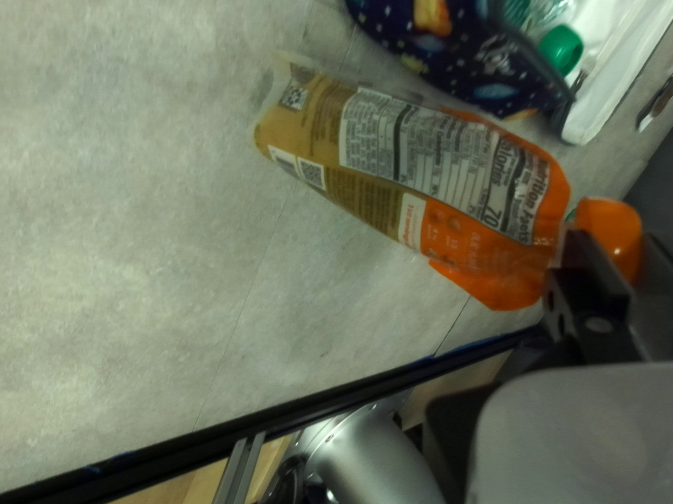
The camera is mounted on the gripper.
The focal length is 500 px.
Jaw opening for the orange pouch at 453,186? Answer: approx. 5.4 cm
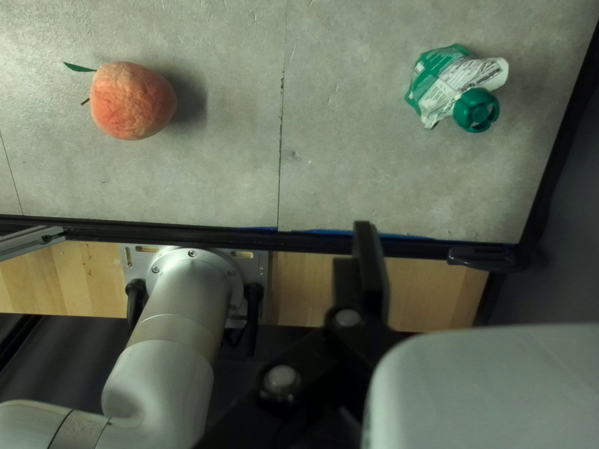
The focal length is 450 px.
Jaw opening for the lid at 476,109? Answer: approx. 3.0 cm
